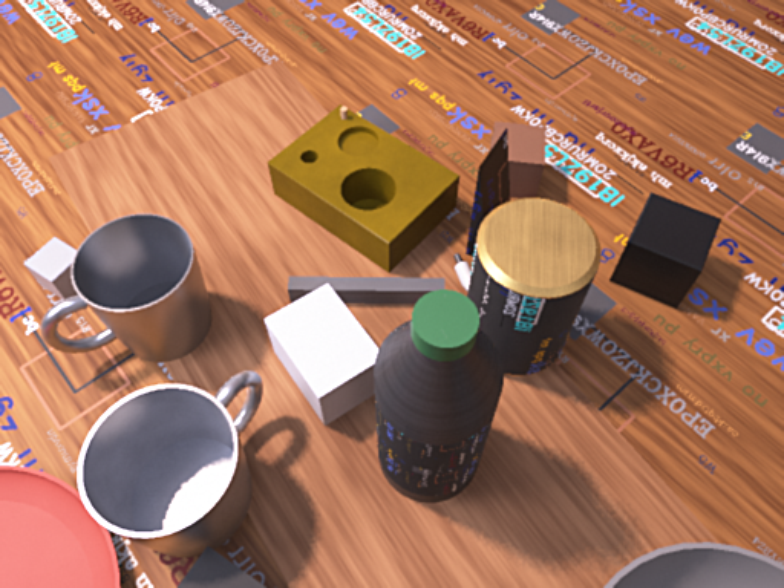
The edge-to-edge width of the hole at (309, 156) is 14 mm.
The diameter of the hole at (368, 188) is 43 mm.
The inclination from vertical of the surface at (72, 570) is 90°.
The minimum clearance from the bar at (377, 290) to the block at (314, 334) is 13 mm.
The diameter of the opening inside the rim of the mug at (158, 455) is 81 mm.
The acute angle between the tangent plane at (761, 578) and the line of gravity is 23°.
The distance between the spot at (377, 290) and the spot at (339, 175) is 100 mm.
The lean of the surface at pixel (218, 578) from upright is 90°.
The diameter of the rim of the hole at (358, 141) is 34 mm.
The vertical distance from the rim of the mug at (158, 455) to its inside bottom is 68 mm.
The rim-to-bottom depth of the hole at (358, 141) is 6 mm.
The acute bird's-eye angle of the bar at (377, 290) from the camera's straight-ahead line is 89°.
